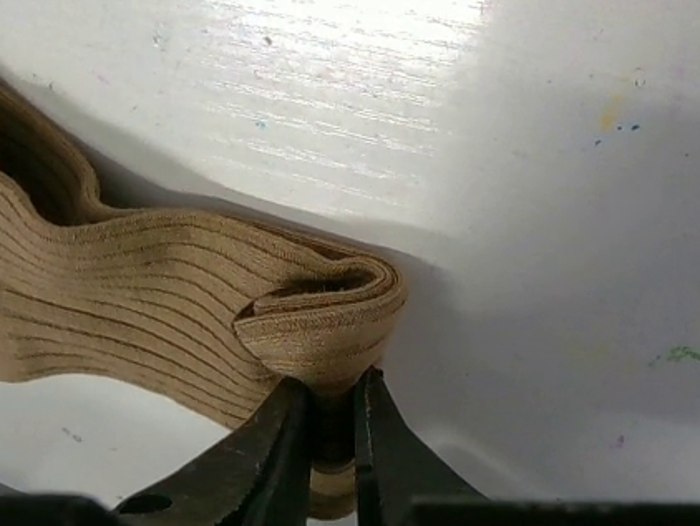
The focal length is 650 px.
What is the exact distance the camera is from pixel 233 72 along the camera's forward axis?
0.414ft

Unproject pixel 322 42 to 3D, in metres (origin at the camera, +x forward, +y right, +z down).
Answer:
(0.115, -0.005, -0.038)

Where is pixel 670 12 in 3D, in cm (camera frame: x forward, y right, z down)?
(9.1, 4.5, -3.5)

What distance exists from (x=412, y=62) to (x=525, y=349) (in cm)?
6.4

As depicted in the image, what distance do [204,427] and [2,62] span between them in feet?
0.40

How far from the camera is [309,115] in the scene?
0.12 m

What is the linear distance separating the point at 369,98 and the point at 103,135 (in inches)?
2.66

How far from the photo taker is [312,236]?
0.467 ft

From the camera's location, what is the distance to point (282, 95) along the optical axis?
0.410 feet

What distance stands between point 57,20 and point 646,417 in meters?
0.15

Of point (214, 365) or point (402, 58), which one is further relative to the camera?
point (214, 365)

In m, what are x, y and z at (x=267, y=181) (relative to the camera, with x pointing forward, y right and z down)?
(0.139, -0.017, -0.017)

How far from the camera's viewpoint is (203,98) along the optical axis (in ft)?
0.44

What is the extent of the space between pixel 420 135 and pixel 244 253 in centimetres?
5.1

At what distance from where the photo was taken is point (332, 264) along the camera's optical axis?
13.9cm

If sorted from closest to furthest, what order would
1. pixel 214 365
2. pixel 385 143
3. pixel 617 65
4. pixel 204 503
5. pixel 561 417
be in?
pixel 204 503
pixel 617 65
pixel 385 143
pixel 561 417
pixel 214 365

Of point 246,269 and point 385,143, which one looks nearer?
point 385,143

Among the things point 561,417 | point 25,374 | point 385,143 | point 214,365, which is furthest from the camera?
point 25,374

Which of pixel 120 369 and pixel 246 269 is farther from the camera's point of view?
pixel 120 369

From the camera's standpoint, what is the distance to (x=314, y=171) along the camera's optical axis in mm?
133

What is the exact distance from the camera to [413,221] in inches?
5.12

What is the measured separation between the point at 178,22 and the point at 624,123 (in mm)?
82

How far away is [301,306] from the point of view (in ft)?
0.46
